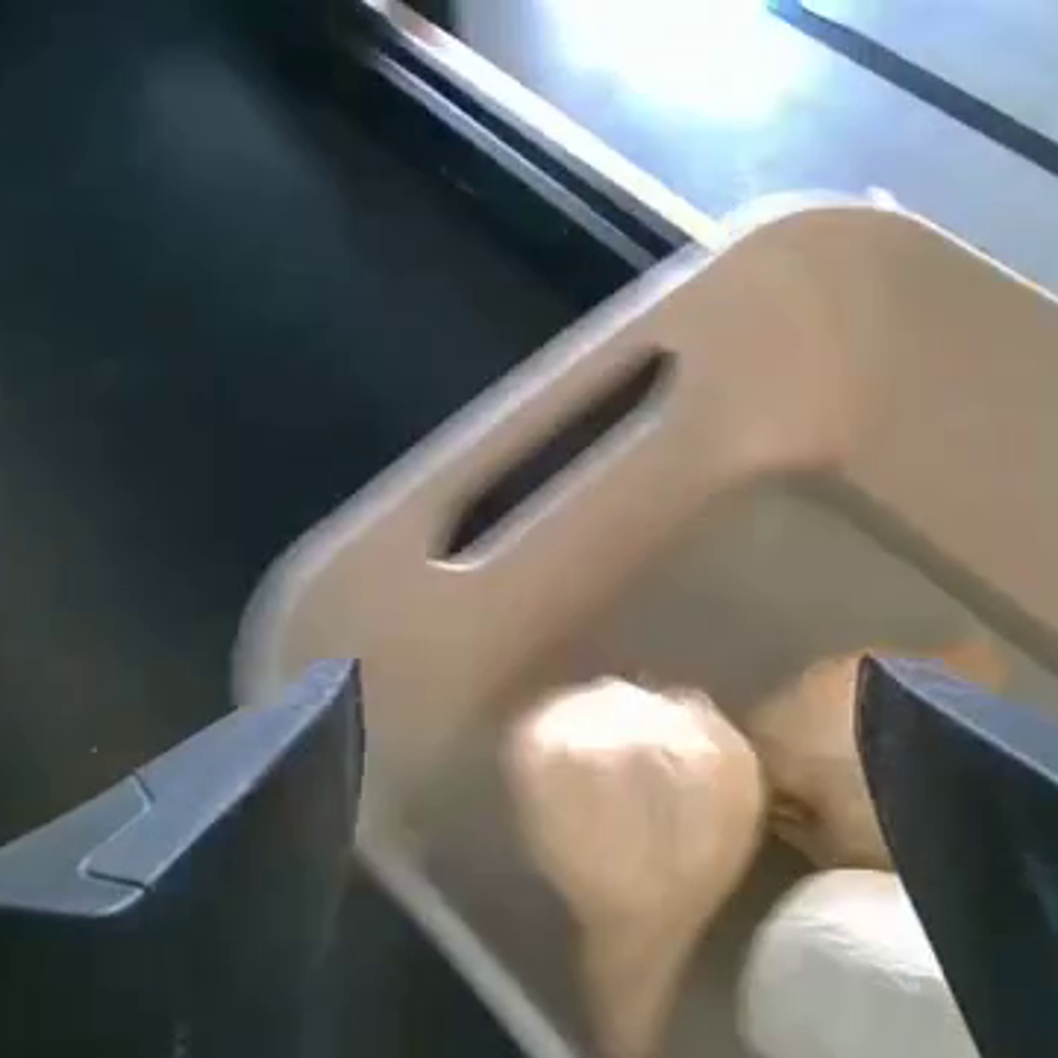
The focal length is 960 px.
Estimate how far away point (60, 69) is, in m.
0.340
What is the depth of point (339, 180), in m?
0.302
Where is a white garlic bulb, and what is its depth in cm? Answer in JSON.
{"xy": [633, 774], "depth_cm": 15.3}
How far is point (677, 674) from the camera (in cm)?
20.3
